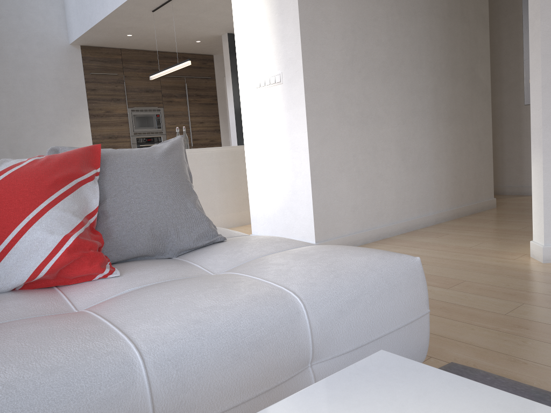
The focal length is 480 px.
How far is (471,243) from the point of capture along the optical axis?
3386mm

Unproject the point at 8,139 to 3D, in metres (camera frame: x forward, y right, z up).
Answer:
(6.36, -3.55, 0.90)

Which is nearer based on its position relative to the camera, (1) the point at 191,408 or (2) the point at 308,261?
(1) the point at 191,408

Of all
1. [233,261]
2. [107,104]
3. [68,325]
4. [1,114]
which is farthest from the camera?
[107,104]

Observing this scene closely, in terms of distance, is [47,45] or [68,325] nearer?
[68,325]

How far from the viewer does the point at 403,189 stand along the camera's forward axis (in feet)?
13.0

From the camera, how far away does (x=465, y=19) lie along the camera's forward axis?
4.44m

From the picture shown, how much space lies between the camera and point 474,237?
357 centimetres

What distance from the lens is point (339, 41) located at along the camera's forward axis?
341 cm

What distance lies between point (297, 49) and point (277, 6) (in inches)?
14.4

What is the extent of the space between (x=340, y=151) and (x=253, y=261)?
6.96ft

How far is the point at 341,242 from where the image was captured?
349cm

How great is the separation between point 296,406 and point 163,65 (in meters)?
7.76

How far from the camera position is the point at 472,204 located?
15.2 feet

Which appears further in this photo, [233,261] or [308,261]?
[233,261]

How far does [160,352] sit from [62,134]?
6.62 m

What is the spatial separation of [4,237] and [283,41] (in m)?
2.49

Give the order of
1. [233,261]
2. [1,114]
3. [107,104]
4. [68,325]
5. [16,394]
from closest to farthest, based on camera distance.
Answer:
[16,394] → [68,325] → [233,261] → [1,114] → [107,104]

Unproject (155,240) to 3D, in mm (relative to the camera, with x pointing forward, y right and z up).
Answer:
(1611, -406, -115)

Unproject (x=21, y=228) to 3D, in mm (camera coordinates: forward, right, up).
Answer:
(1309, -698, -61)

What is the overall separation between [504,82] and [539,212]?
11.6 ft

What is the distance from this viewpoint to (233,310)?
1.07m

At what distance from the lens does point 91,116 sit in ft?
23.0
